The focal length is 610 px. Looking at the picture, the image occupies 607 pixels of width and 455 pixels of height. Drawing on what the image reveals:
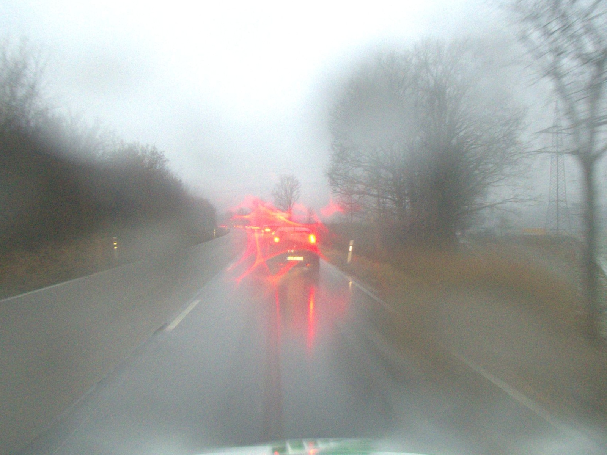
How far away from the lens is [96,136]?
39404mm

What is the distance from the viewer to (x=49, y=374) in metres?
6.29

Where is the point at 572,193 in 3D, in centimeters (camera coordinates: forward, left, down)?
(1184, -514, -62)

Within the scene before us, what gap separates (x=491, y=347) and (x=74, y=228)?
26.3 meters

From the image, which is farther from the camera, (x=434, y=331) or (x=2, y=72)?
(x=2, y=72)

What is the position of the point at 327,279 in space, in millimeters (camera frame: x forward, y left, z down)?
(18745, -730, 1519)

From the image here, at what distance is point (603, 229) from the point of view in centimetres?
1158

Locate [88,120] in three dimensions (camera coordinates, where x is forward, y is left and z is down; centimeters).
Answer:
(3961, 1406, -664)

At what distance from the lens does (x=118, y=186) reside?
4095cm

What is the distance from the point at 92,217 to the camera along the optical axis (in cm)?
3464

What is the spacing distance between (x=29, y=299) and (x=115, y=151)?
27.2 m

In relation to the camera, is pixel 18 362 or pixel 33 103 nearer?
pixel 18 362

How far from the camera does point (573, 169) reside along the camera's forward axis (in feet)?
38.1

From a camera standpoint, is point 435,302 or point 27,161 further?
point 27,161

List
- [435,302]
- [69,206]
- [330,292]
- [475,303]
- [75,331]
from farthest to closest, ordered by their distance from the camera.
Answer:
[69,206]
[330,292]
[435,302]
[475,303]
[75,331]

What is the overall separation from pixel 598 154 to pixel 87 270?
14.8m

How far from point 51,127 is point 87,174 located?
2844 millimetres

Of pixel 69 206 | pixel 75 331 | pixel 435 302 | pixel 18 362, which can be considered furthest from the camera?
pixel 69 206

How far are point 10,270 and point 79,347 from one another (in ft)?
43.2

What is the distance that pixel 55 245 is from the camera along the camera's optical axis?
85.8 feet

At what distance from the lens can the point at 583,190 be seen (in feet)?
38.1

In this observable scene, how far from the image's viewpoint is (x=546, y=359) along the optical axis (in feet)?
23.7

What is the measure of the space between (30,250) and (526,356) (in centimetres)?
2126
